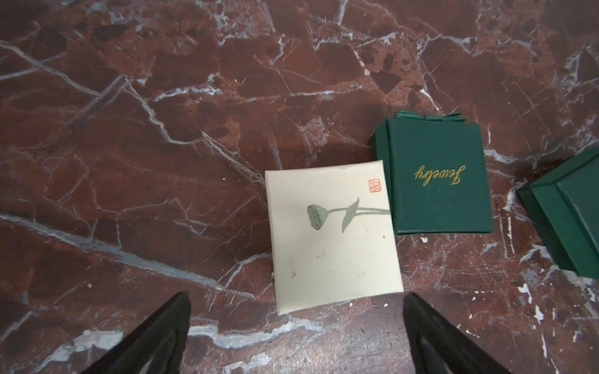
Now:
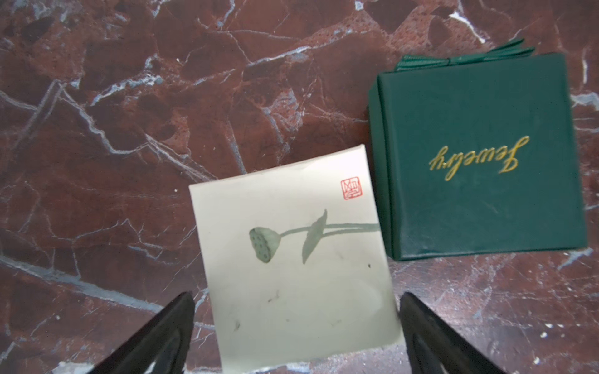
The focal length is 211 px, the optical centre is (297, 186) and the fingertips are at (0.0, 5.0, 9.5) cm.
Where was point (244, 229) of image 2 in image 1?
[304, 205]
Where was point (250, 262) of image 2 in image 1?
[306, 228]
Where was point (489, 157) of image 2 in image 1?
[446, 175]
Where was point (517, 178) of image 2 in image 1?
[460, 189]
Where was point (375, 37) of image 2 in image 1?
[376, 94]
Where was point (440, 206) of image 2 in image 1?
[420, 201]
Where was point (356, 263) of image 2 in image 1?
[375, 234]
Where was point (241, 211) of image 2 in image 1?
[302, 192]
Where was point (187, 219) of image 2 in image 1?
[231, 203]
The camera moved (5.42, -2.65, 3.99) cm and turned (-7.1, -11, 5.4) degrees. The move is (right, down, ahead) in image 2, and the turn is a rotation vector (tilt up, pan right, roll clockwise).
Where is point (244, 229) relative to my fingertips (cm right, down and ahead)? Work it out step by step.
Match in image 1: (304, 205)
Lens distortion: small
Corrected for the turn = (304, 205) rotated by (7.1, 11, -5.4) degrees = (346, 176)
Parallax in x = 346 - 244 = 102 px
Pixels from centre = 346 - 297 = 49 px
Depth = (focal length * move right - pixels from centre * move ahead) / parallax = (211 * 5.42 - 49 * 3.99) / 102 = (1143.62 - 195.51) / 102 = 948.11 / 102 = 9.3 cm
Right of the camera = (x - centre x) * depth / focal length = (244 - 297) * 9.3 / 211 = -2.3 cm
Down from the camera = (y - centre y) * depth / focal length = (229 - 186) * 9.3 / 211 = 1.9 cm
From the fingertips = (right, down, depth) - fingertips = (-2.3, 1.9, 9.3) - (0.0, 5.0, 9.5) = (-2.3, -3.1, -0.2) cm
Would the fingertips close on that exact spot? no
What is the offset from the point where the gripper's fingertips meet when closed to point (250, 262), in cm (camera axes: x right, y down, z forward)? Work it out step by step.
Match in image 1: (306, 228)
Lens distortion: small
Corrected for the turn = (306, 228) rotated by (7.1, 11, -5.4) degrees = (350, 199)
Parallax in x = 350 - 250 = 100 px
Pixels from centre = 350 - 297 = 53 px
Depth = (focal length * move right - pixels from centre * move ahead) / parallax = (211 * 5.42 - 53 * 3.99) / 100 = (1143.62 - 211.47) / 100 = 932.15 / 100 = 9.3 cm
Right of the camera ~ -2.1 cm
Down from the camera ~ 3.1 cm
From the fingertips = (right, down, depth) - fingertips = (-2.1, 3.1, 9.3) - (0.0, 5.0, 9.5) = (-2.1, -1.9, -0.2) cm
Would the fingertips close on that exact spot? no
